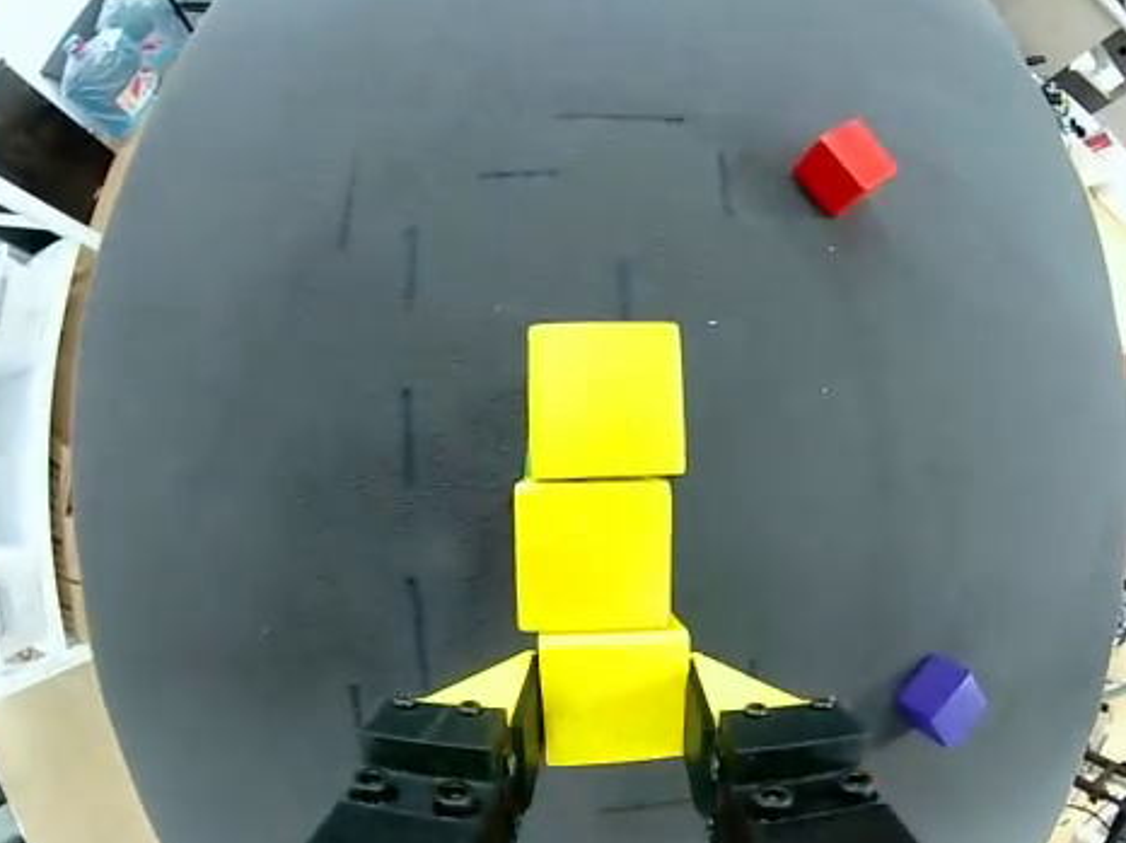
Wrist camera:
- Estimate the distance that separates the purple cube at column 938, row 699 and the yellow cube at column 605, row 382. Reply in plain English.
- The distance separating the purple cube at column 938, row 699 and the yellow cube at column 605, row 382 is roughly 0.206 metres.
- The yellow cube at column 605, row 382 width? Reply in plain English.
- The yellow cube at column 605, row 382 is roughly 0.030 metres across.
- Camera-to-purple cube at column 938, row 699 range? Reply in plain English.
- The purple cube at column 938, row 699 has a depth from the camera of 0.176 metres.
